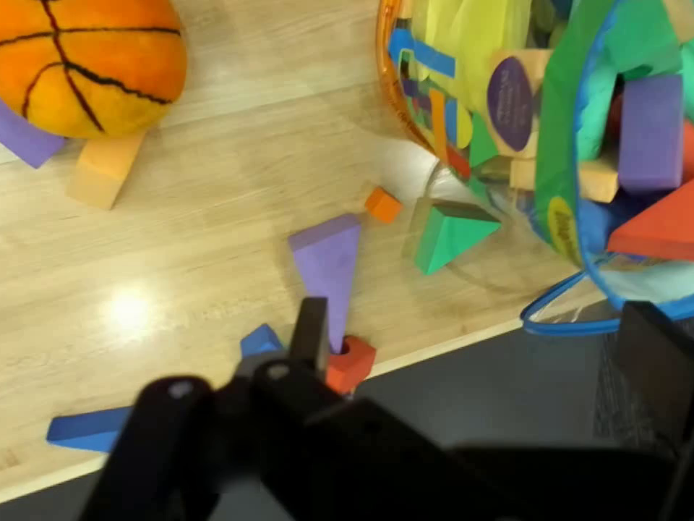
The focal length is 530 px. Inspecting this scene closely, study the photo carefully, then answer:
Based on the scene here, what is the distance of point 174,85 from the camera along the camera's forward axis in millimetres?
404

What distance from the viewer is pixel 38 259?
501 millimetres

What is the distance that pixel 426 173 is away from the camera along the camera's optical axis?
56.6cm

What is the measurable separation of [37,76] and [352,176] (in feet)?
0.924

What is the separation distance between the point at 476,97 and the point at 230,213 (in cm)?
27.0

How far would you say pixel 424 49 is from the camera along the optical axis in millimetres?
416

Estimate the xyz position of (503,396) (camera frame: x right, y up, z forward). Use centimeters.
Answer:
(65.0, -56.3, 216.2)

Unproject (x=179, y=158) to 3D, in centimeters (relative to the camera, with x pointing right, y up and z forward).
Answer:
(-15.2, 9.3, 49.3)

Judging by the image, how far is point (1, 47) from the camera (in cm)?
34.5

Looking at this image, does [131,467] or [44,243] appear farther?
[44,243]

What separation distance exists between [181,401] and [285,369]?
2.2cm

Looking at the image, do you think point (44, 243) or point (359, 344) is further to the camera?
point (359, 344)

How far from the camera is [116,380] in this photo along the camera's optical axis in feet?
1.886

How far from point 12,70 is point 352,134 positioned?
27.9cm

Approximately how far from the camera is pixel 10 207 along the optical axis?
0.476 metres

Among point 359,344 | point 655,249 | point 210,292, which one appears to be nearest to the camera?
point 655,249

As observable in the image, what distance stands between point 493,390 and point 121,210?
1.907 meters

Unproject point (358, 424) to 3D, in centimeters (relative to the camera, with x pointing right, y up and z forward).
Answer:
(0.2, -2.8, 9.0)

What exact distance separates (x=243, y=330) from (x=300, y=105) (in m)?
0.248

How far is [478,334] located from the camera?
2.259 ft

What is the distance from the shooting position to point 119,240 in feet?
1.680

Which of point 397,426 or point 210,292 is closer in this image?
point 397,426

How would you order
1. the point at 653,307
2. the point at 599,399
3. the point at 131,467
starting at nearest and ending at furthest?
the point at 131,467 < the point at 653,307 < the point at 599,399
